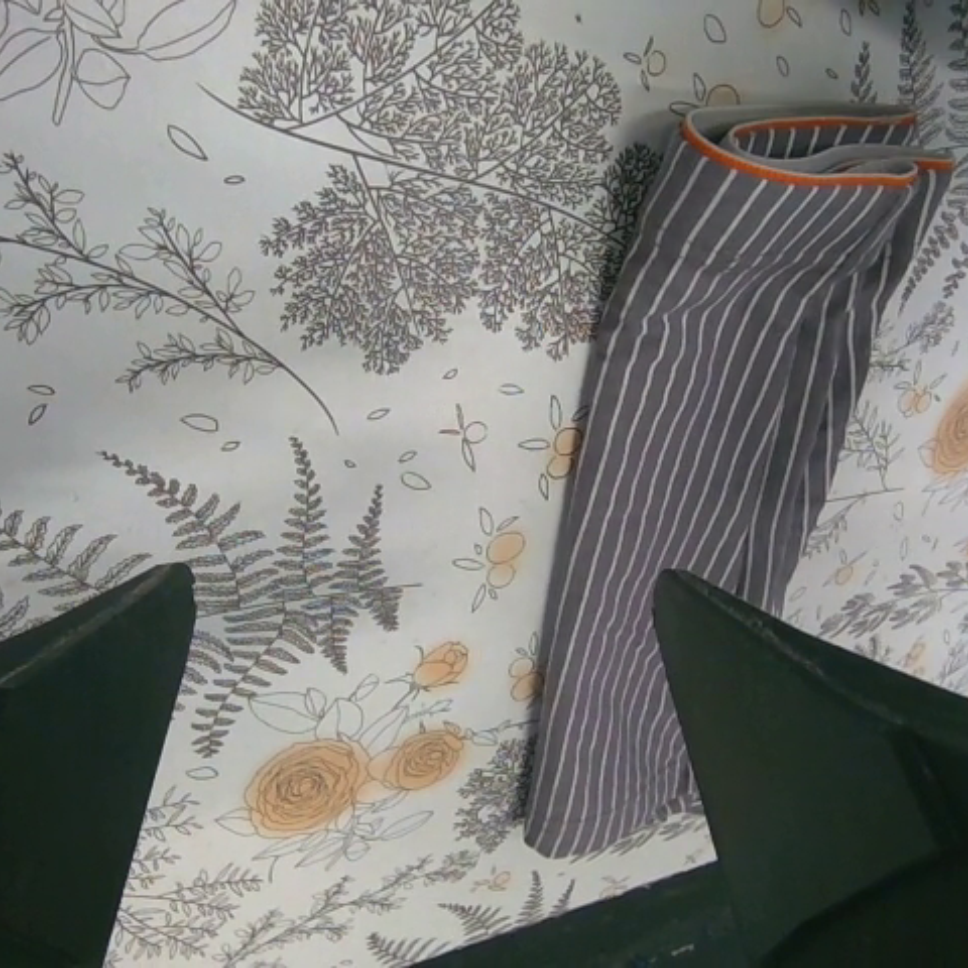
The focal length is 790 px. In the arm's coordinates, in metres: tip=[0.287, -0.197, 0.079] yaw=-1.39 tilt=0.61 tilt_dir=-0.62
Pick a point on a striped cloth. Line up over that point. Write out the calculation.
Striped cloth: pixel (783, 222)
Where the gripper would land: (315, 464)
Offset right in the picture ~ 0.106 m
Offset up in the picture ~ 0.057 m
Picture right, in the arm's axes = (cos(yaw), sin(yaw)) = (cos(-1.39), sin(-1.39)) = (0.180, -0.984)
Picture up, in the arm's axes = (-sin(yaw), cos(yaw)) = (0.984, 0.180)
Move = offset right * picture right + offset up * picture up = 0.106 * (0.180, -0.984) + 0.057 * (0.984, 0.180) = (0.075, -0.094) m
Target = tip + move = (0.287, -0.197) + (0.075, -0.094) = (0.362, -0.291) m
Length of the move = sqrt(0.075**2 + (-0.094)**2) = 0.120 m
Lined up before moving (within 0.02 m)? 0.120 >= 0.02, so no
